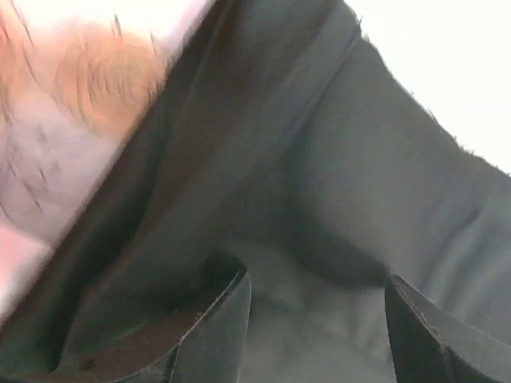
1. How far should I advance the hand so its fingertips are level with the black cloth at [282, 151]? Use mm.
22
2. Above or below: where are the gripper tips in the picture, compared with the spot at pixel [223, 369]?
above
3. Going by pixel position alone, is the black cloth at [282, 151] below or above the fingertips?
above
